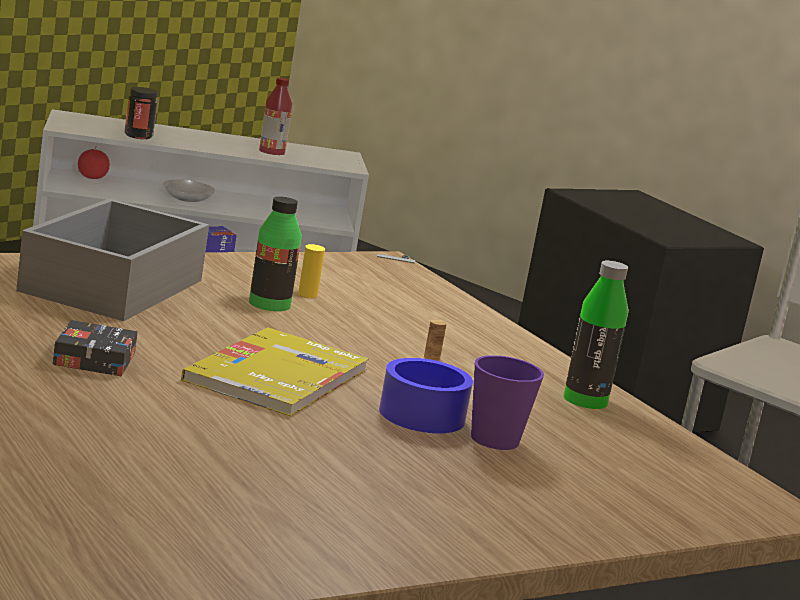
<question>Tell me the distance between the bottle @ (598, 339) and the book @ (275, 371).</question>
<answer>Straight line: 0.37m.</answer>
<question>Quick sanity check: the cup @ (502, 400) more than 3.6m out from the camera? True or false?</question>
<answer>false</answer>
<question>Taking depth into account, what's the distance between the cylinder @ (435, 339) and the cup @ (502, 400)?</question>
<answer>Roughly 0.26m in a straight line.</answer>
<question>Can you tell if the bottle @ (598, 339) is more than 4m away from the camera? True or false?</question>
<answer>false</answer>
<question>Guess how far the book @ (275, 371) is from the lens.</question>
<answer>Approximately 1.75m.</answer>
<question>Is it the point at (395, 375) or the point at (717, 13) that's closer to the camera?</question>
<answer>The point at (395, 375) is closer to the camera.</answer>
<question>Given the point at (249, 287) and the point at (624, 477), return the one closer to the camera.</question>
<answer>Closer: the point at (624, 477)</answer>
